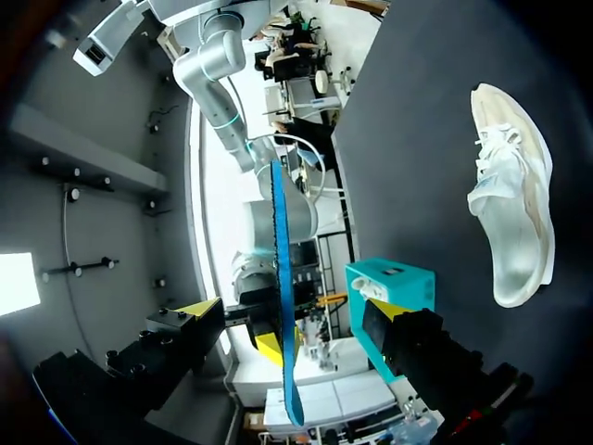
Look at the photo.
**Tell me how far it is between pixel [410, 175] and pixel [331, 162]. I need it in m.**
The distance separating pixel [410, 175] and pixel [331, 162] is roughly 2.297 metres.

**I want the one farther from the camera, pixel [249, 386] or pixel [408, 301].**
In this photo, of pixel [249, 386] and pixel [408, 301], the more distant one is pixel [249, 386].

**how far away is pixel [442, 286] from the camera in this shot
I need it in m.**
The camera sees pixel [442, 286] at a depth of 0.345 metres.

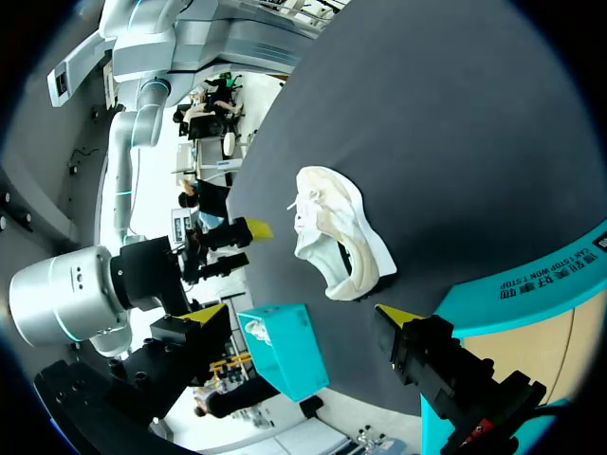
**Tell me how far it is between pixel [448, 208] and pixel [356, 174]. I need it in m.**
The distance separating pixel [448, 208] and pixel [356, 174] is roughly 0.186 metres.

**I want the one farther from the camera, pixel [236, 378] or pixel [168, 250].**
In this photo, of pixel [236, 378] and pixel [168, 250], the more distant one is pixel [236, 378].

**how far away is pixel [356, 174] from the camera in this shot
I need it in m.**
The camera sees pixel [356, 174] at a depth of 0.363 metres.

